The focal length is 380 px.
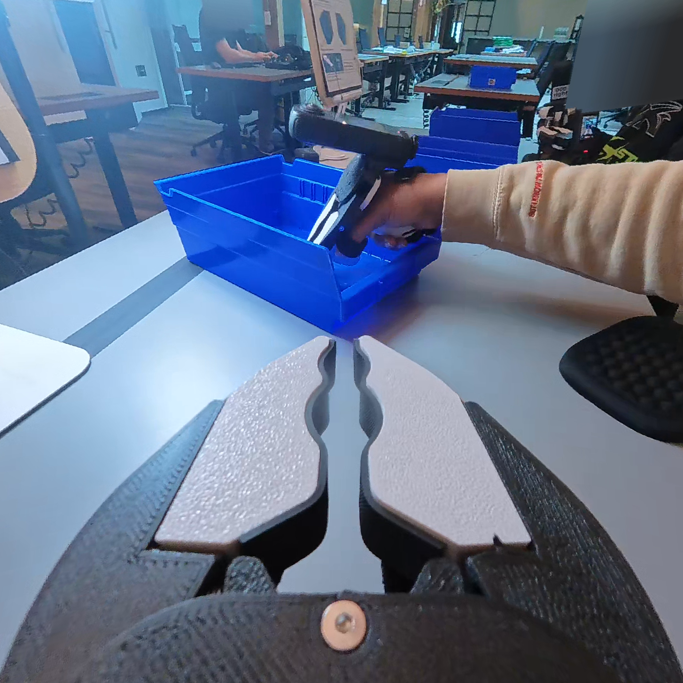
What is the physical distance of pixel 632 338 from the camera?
388 millimetres

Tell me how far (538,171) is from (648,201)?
97 millimetres

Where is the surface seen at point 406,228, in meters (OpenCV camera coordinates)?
(0.076, -0.128, 0.447)

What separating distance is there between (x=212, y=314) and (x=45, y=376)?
0.16 m

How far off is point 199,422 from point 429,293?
0.43 m

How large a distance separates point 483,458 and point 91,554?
7.4cm

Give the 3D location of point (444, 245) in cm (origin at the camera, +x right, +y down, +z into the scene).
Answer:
(16.2, -14.9, 60.5)

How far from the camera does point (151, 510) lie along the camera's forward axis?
0.220ft

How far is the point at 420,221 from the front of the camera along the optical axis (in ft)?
1.40

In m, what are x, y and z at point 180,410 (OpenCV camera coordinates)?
(-0.136, 0.060, 0.320)

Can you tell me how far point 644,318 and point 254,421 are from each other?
0.49 metres

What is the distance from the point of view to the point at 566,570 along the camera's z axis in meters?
0.06

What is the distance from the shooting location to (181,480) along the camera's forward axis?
0.07m

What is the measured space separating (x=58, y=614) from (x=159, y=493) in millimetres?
22

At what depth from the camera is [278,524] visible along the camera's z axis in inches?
2.54

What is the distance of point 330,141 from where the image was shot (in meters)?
0.39

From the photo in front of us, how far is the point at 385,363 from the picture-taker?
111mm

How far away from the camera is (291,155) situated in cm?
393.6
